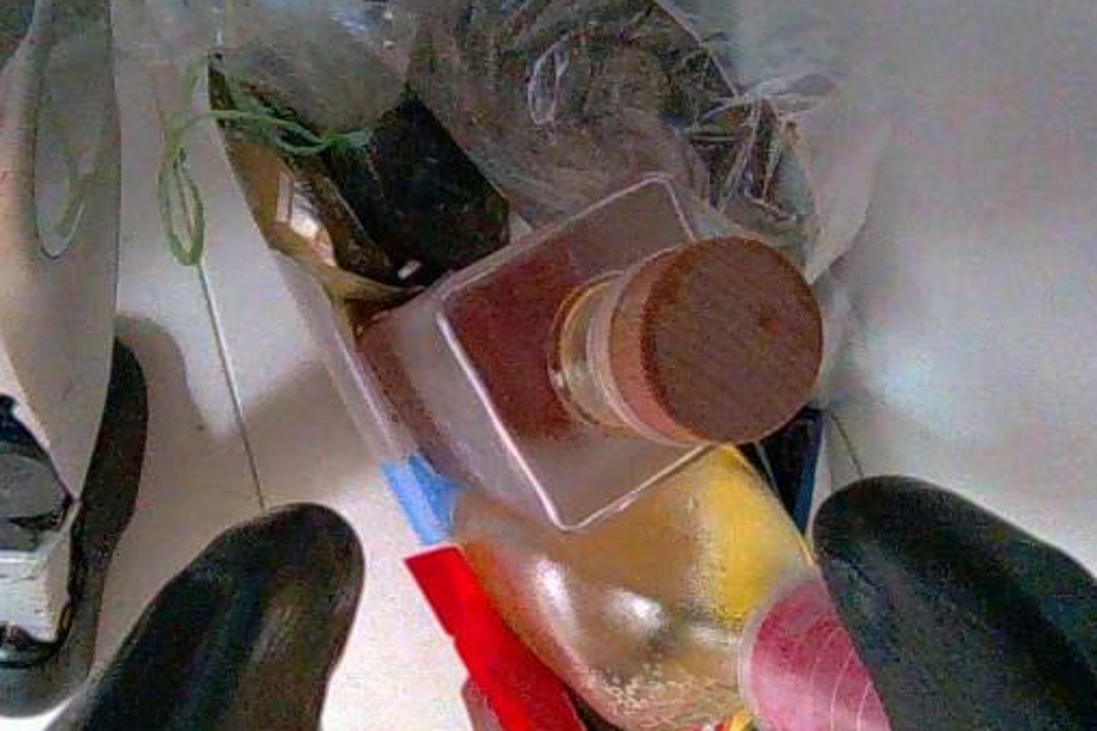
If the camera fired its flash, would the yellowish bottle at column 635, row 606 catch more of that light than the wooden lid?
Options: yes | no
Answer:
no
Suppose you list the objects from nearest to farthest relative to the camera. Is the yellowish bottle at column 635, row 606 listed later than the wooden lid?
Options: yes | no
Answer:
yes
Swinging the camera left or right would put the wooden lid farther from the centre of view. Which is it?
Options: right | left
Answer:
left
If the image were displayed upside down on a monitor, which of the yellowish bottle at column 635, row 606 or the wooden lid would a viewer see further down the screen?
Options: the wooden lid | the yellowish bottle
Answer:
the wooden lid
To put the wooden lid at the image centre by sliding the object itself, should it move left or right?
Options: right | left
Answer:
left
